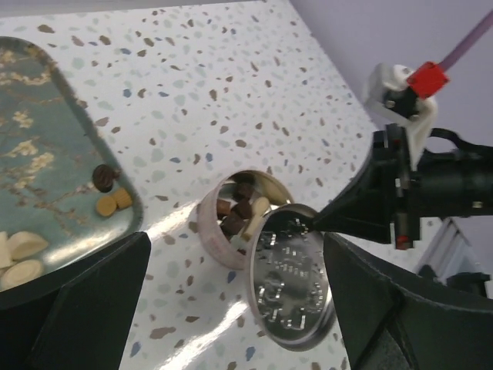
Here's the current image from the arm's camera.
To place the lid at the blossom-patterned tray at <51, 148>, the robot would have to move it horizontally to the left in the image.
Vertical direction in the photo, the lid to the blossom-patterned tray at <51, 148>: up.
